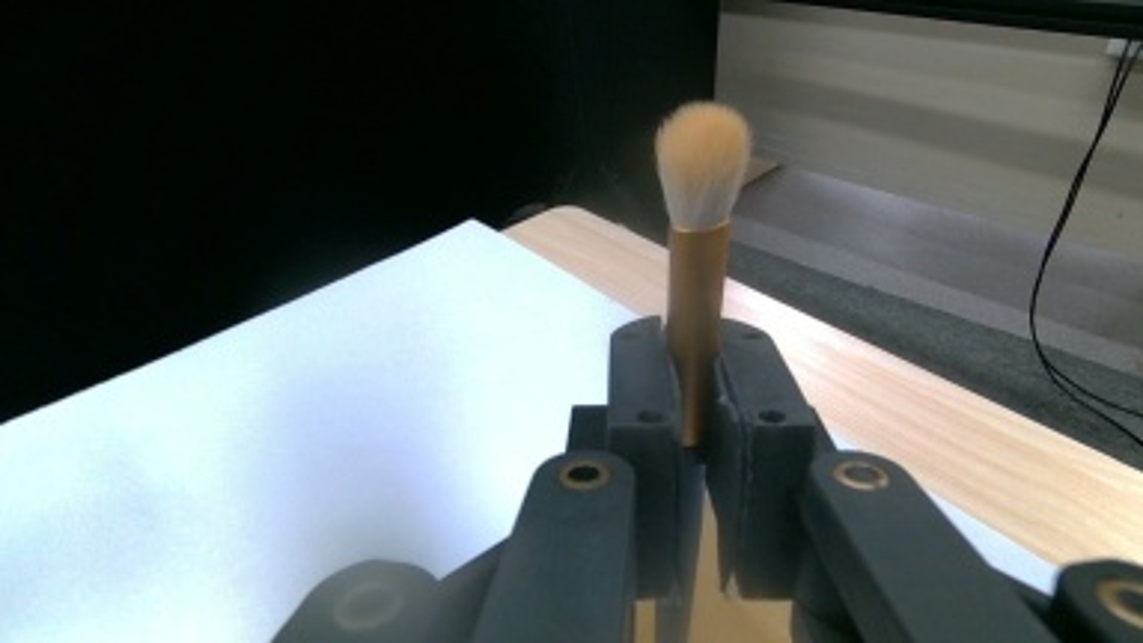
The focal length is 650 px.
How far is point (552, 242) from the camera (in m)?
0.573
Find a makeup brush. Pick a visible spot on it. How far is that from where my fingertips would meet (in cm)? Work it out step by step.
Where the fingertips would meet: at (680, 381), depth ~ 11.2 cm
Makeup brush: at (698, 192), depth ~ 8.3 cm
Forward = object depth - fingertip depth = 8.3 - 11.2 = -2.9 cm
Right of the fingertips ~ 0.0 cm
Down from the fingertips ~ -2.6 cm
Distance = sqrt(forward**2 + right**2 + down**2) = sqrt((-2.9)**2 + 0.0**2 + (-2.6)**2) = 3.9 cm
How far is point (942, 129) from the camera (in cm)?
125.9
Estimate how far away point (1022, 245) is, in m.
1.594
